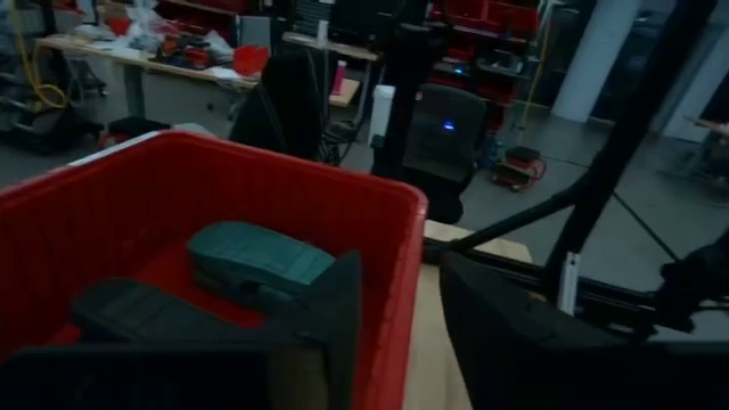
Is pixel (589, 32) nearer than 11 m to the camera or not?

Yes

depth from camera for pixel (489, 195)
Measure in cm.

Roughly 370.7 cm

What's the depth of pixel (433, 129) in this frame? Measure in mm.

Roughly 2400 mm

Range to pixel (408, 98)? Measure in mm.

Roughly 621 mm

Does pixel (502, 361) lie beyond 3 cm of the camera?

Yes

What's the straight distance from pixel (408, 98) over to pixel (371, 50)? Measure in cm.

Roughly 482.3 cm

